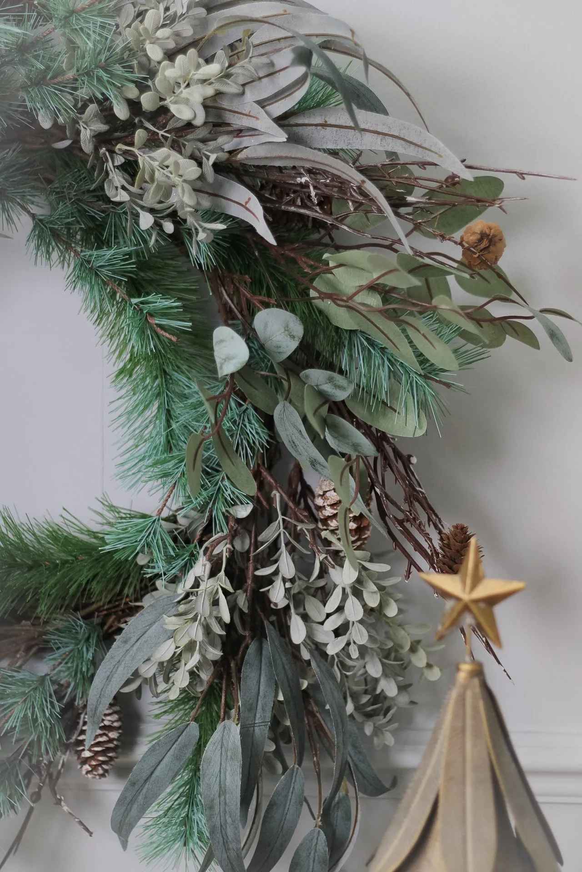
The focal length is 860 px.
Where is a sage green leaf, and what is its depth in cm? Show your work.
Position in the image: (254, 716)
Edges: (243, 824), (259, 636)
Span in the image = √((259 - 243)² + (824 - 636)²) = 189 px
Physical span ≈ 12.1 cm
Distance = focal length × physical span / span in the image = 860 × 12.1 / 189 = 55.1 cm
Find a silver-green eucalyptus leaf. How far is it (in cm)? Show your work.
Position in the image: (127, 657)
Edges: (86, 746), (168, 597)
Span in the image = √((168 - 86)² + (746 - 597)²) = 170 px
Physical span ≈ 10.9 cm
Distance = focal length × physical span / span in the image = 860 × 10.9 / 170 = 55.1 cm
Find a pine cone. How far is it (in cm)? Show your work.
Position in the image: (100, 744)
Edges: (87, 777), (116, 703)
Span in the image = √((116 - 87)² + (777 - 703)²) = 79 px
Physical span ≈ 5.6 cm
Distance = focal length × physical span / span in the image = 860 × 5.6 / 79 = 61.0 cm
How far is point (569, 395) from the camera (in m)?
0.647
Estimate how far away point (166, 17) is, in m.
0.519
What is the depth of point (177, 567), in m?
0.582
